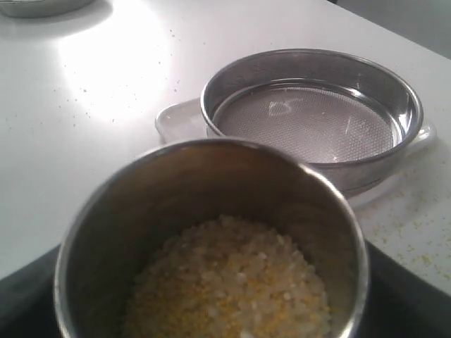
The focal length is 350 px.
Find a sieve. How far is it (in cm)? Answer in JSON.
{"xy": [334, 109], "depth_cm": 41.5}
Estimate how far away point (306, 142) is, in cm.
37.6
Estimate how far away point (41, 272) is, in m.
0.072
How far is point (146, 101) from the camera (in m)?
0.449
